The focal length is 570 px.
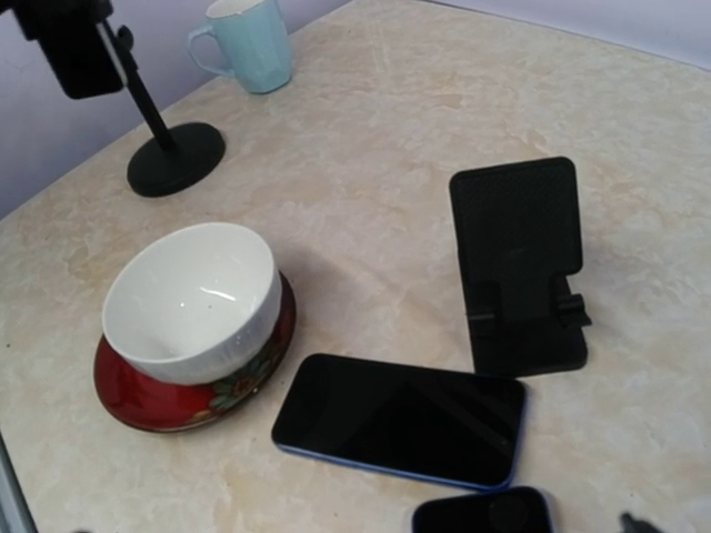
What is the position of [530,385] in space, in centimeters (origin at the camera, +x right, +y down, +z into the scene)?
(10.8, 7.1, 32.7)

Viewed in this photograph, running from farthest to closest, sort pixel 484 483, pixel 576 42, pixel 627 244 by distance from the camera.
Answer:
pixel 576 42 → pixel 627 244 → pixel 484 483

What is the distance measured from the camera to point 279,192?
1.700 feet

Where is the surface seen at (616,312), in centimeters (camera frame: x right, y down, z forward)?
(17.3, 3.0, 34.7)

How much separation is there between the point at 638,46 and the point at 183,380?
590mm

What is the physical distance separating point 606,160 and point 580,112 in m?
0.08

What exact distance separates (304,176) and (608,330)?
1.002 ft

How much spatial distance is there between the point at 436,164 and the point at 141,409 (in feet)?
1.03

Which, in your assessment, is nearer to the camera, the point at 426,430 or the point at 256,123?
the point at 426,430

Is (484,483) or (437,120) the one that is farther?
(437,120)

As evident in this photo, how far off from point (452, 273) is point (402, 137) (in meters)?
0.19

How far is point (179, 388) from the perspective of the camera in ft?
1.24

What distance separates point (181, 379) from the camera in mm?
327

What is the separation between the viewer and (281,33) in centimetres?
62.3

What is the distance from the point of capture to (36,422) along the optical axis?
39.5 centimetres

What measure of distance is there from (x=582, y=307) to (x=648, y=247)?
0.11m

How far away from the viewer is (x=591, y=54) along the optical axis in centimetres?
56.7

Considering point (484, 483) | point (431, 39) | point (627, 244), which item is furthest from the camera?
point (431, 39)

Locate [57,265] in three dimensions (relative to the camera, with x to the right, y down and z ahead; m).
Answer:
(-0.291, -0.001, 0.527)

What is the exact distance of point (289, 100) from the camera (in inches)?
25.15

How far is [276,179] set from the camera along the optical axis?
53.4cm

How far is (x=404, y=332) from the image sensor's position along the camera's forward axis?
0.38m

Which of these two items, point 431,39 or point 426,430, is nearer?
point 426,430
